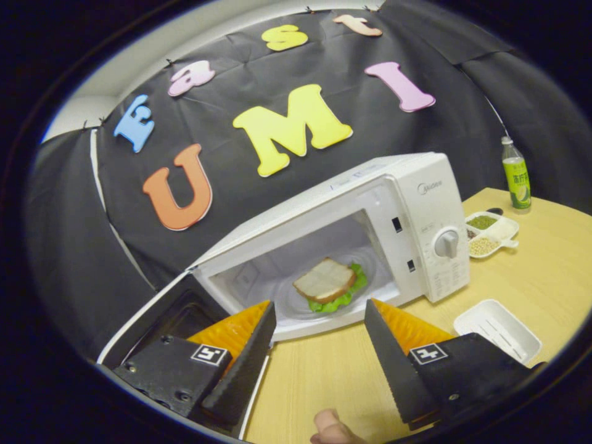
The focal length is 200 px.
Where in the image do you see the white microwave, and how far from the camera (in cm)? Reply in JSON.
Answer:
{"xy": [422, 203], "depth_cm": 20.0}

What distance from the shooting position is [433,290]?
23.3 centimetres

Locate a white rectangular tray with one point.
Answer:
(497, 327)

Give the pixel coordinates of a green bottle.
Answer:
(515,176)

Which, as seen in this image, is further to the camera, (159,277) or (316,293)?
(159,277)

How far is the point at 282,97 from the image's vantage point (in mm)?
572

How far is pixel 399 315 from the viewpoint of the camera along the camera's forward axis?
0.343 ft

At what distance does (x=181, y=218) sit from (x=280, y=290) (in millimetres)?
468

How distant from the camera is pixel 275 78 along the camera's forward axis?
1.812ft

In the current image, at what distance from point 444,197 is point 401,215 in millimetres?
66

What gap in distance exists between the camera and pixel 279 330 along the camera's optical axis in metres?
0.34

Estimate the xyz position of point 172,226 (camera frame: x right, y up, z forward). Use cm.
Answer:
(-46.2, -1.7, 64.2)

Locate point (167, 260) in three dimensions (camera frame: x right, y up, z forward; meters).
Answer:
(-0.502, -0.163, 0.640)

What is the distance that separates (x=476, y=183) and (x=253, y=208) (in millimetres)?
879

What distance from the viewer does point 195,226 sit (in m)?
0.66

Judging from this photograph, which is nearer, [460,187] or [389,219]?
[389,219]

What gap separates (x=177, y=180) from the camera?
62.9cm

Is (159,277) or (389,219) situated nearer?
(389,219)

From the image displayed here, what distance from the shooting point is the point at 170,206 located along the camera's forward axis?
0.63 meters

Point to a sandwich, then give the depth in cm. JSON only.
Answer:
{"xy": [329, 283], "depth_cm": 35.1}

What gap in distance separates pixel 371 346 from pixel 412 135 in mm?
696
